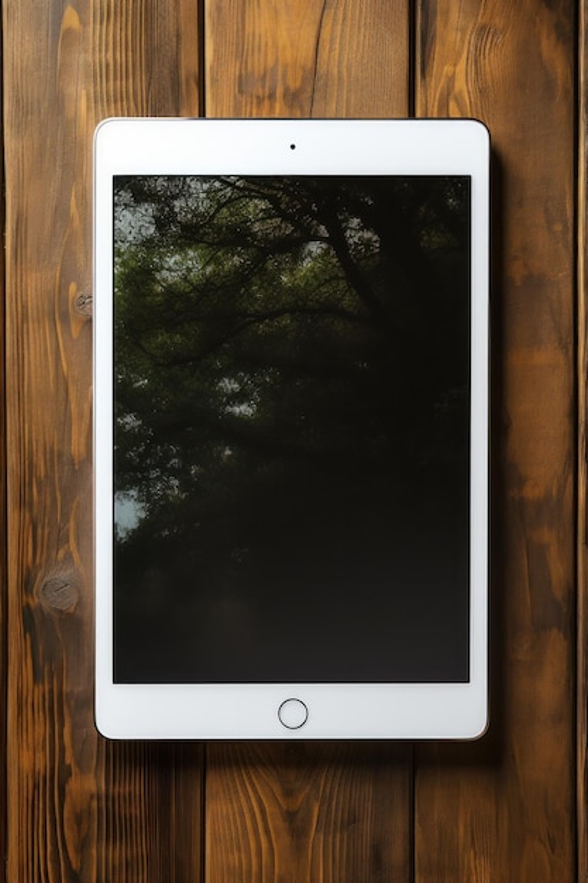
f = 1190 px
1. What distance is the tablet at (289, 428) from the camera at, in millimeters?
393 mm
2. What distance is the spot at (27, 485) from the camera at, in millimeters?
407 mm
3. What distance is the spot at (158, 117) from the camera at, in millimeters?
400 mm
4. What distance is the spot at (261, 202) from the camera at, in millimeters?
393 mm
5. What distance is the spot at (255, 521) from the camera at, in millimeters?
392 mm
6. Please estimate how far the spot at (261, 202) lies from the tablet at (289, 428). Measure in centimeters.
7.5 cm
